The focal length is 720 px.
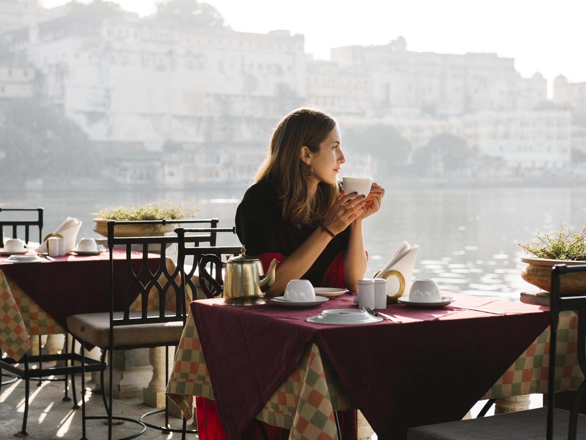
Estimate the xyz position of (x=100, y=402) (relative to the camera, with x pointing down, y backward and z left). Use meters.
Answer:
(0.76, -2.99, 0.80)

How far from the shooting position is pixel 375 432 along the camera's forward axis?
1325mm

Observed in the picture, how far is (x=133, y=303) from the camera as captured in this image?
285 centimetres

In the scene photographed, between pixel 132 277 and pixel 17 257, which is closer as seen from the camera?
pixel 132 277

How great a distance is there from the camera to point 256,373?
1441mm

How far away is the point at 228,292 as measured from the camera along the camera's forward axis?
1.61 m

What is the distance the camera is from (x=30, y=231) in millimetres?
31154

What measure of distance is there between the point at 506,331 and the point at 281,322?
46 cm

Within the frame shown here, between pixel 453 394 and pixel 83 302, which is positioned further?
pixel 83 302

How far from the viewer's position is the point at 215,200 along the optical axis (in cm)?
5312

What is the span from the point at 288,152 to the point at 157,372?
1.39 metres

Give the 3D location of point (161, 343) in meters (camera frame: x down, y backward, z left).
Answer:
(0.41, -2.41, 0.44)

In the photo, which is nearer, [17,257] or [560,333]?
[560,333]

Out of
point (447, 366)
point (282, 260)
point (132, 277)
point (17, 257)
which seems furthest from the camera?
point (17, 257)

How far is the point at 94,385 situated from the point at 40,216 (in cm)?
97

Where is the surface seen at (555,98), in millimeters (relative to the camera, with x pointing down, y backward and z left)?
(-12379, -73918, -26914)

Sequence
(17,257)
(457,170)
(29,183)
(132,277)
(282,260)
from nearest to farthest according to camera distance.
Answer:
(282,260) → (132,277) → (17,257) → (29,183) → (457,170)

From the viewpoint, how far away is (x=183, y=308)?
2292 mm

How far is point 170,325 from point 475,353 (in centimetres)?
128

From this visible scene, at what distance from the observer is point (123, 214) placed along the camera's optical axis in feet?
11.9

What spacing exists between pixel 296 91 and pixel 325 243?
6093 cm

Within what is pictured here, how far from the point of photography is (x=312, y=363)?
125cm

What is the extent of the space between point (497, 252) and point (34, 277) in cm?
2934
